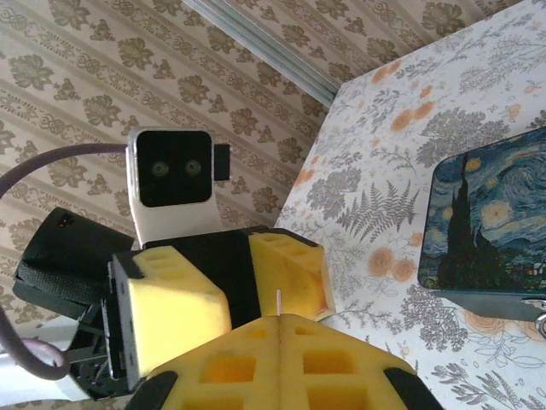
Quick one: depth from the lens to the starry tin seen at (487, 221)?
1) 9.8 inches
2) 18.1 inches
1
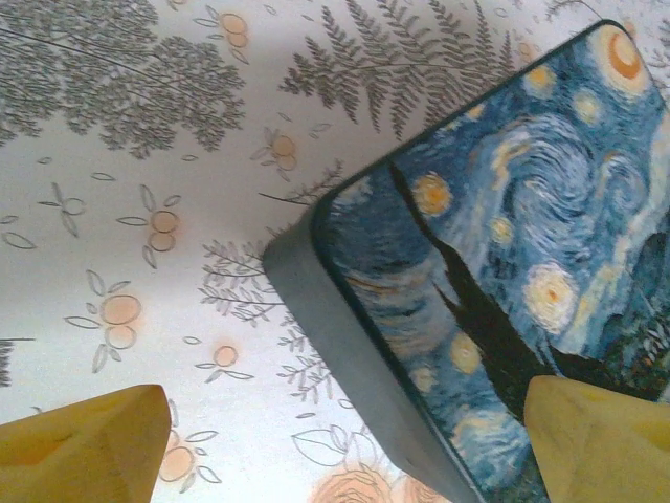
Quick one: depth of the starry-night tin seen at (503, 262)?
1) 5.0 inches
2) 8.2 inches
1
